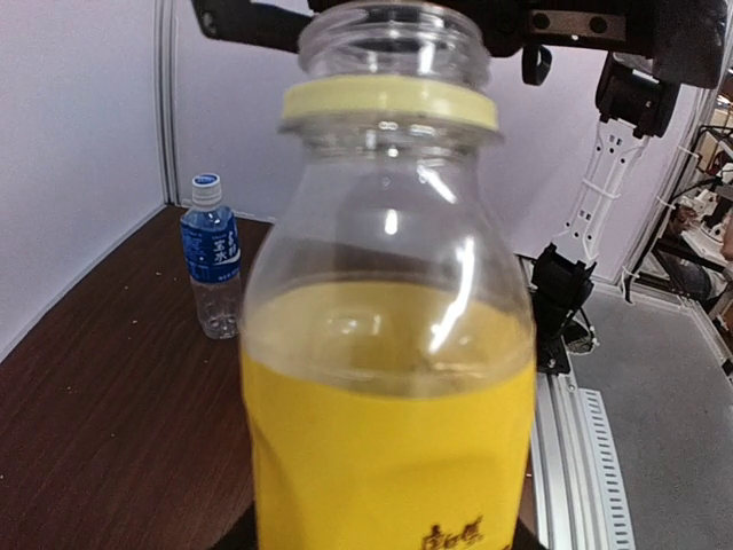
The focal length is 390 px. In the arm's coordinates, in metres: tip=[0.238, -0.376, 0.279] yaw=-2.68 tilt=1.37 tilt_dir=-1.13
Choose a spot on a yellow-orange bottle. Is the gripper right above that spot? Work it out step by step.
Yellow-orange bottle: pixel (387, 335)
Going straight down, the gripper lands at: (380, 486)
Offset right in the image ≈ -0.008 m
Offset up in the image ≈ -0.009 m (as if seen from straight overhead; perspective puts the point's pixel above the landing spot)
Image right, in the arm's axes = (cos(yaw), sin(yaw)) = (cos(-2.68), sin(-2.68)) = (-0.895, -0.445)
Image up, in the arm's axes = (-sin(yaw), cos(yaw)) = (0.445, -0.895)
Move = offset right · image right + offset up · image up = -0.008 · (-0.895, -0.445) + (-0.009) · (0.445, -0.895) = (0.003, 0.012) m
Goal = tip + move = (0.238, -0.376) + (0.003, 0.012) = (0.241, -0.364) m
Distance to move = √(0.003² + 0.012²) = 0.012 m
Lined up (within 0.02 m)? 0.012 < 0.02, so yes
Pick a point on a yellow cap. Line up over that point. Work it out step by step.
Yellow cap: pixel (424, 97)
Going straight down, the gripper lands at: (380, 486)
Offset right in the image ≈ -0.005 m (as if seen from straight overhead; perspective puts the point's pixel right of the landing spot)
Offset up in the image ≈ 0.013 m
Image right, in the arm's axes = (cos(yaw), sin(yaw)) = (cos(-2.68), sin(-2.68)) = (-0.895, -0.445)
Image up, in the arm's axes = (-sin(yaw), cos(yaw)) = (0.445, -0.895)
Move = offset right · image right + offset up · image up = -0.005 · (-0.895, -0.445) + 0.013 · (0.445, -0.895) = (0.010, -0.009) m
Goal = tip + move = (0.238, -0.376) + (0.010, -0.009) = (0.248, -0.385) m
Distance to move = √(0.010² + (-0.009)²) = 0.013 m
Already lined up (within 0.02 m)? 0.013 < 0.02, so yes
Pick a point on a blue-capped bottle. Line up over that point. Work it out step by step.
Blue-capped bottle: pixel (210, 235)
Going straight down, the gripper lands at: (380, 486)
Offset right in the image ≈ -0.168 m
Offset up in the image ≈ 0.287 m
Image right, in the arm's axes = (cos(yaw), sin(yaw)) = (cos(-2.68), sin(-2.68)) = (-0.895, -0.445)
Image up, in the arm's axes = (-sin(yaw), cos(yaw)) = (0.445, -0.895)
Move = offset right · image right + offset up · image up = -0.168 · (-0.895, -0.445) + 0.287 · (0.445, -0.895) = (0.278, -0.182) m
Goal = tip + move = (0.238, -0.376) + (0.278, -0.182) = (0.516, -0.558) m
Distance to move = √(0.278² + (-0.182)²) = 0.332 m
Already lined up (within 0.02 m)? 0.332 ≥ 0.02, so no
